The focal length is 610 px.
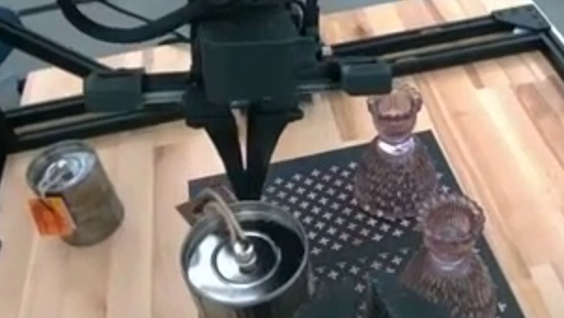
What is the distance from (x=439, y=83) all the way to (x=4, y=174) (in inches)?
22.65

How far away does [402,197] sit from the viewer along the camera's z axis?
46.6 centimetres

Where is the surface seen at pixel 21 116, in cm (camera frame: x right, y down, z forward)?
(-35.3, -5.6, 83.8)

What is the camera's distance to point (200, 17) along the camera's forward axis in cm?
33.1

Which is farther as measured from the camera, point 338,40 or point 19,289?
point 338,40

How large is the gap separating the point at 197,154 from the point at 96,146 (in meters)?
0.143

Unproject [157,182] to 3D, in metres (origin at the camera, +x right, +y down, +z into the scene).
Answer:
(-0.149, 0.029, 0.736)

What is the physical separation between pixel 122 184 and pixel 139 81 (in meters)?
0.412

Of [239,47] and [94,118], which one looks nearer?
[239,47]

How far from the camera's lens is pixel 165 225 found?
68.3cm

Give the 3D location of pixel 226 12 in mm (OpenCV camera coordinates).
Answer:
(-29, -77, 328)

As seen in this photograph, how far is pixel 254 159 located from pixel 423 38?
53.8cm

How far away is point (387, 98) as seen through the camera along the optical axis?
43.7 cm

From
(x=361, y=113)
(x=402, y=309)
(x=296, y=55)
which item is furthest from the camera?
(x=361, y=113)

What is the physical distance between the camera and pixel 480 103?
75.2cm

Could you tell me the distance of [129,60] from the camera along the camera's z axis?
0.921 metres

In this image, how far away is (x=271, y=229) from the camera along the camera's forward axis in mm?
369

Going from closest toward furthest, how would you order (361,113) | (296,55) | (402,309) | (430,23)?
1. (402,309)
2. (296,55)
3. (361,113)
4. (430,23)

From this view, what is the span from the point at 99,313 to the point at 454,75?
524mm

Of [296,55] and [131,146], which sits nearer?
[296,55]

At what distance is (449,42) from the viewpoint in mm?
849

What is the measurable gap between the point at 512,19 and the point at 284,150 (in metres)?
0.381

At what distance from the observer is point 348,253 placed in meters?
0.453
